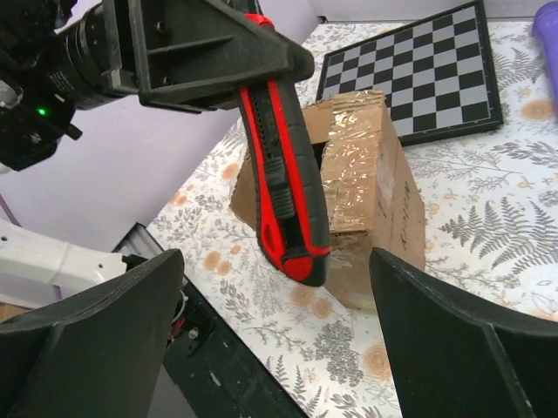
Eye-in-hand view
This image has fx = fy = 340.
If I'm looking through this camera, how far away is the knife near <288, 174>?
a. 5.6 centimeters
b. 17.4 centimeters
c. 8.2 centimeters
d. 11.9 centimeters
b
Where along the depth axis is the point at <381, 205>, counting from the camera?
a. 18.6 centimeters
b. 29.9 centimeters
b
In the actual world, the point at <542, 292> is how far from the knife near <288, 174>?
a. 57.2 centimeters
b. 35.9 centimeters
b
Where along the depth axis is the point at <234, 247>, counting from the camera?
a. 37.4 centimeters
b. 21.8 centimeters
c. 64.0 centimeters
c
The point at <542, 292> — depth?
a. 153.0 centimeters
b. 75.1 centimeters
c. 18.1 centimeters
d. 36.9 centimeters
d
The point at <133, 362> vs the point at <184, 149>, which is nearer the lens?
a. the point at <184, 149>
b. the point at <133, 362>
b
So how far is the point at <74, 74> from the point at <234, 247>?
a. 6.9 centimeters
b. 44.1 centimeters
c. 23.7 centimeters
d. 12.7 centimeters
b
So how far away from us is the point at <159, 102> in this picture?
a. 90.3 centimeters
b. 19.4 centimeters
c. 194.7 centimeters
d. 41.8 centimeters
b
